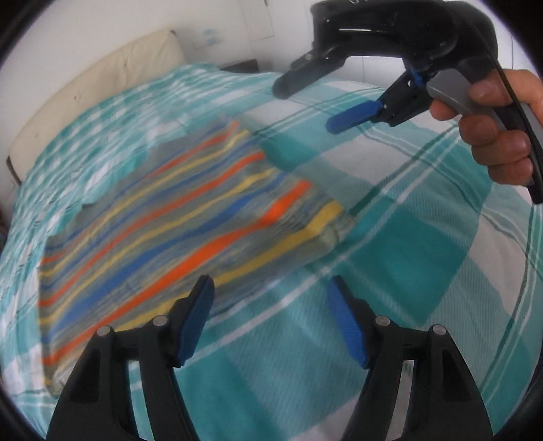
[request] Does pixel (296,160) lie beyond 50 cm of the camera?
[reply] No.
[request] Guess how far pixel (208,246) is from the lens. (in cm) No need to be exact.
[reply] 15 cm.
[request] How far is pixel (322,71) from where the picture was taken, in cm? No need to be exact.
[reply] 10 cm.
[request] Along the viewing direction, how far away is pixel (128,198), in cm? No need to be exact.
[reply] 22 cm.
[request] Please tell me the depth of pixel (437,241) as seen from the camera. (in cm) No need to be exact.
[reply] 12 cm.
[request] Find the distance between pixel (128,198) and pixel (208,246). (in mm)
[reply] 154 mm.
